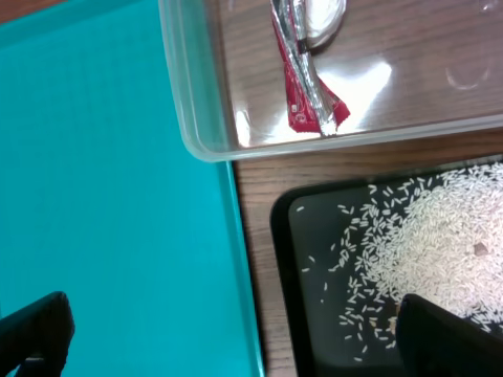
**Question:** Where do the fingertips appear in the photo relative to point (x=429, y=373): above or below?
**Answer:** The fingertips appear above point (x=429, y=373) in the photo.

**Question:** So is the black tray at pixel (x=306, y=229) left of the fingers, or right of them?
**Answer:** Looks like right.

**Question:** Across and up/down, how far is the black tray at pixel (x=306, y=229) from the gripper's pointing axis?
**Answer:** Move 6.1 cm to the right and 8.1 cm down.

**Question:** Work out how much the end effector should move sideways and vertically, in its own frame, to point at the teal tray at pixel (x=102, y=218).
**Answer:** The sideways and vertical offset from the gripper's axis to the teal tray at pixel (x=102, y=218) is 13.0 cm to the left and 9.6 cm down.

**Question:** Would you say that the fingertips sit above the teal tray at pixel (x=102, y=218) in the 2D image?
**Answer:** No.

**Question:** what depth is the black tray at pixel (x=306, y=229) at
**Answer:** Depth: 28.8 cm.

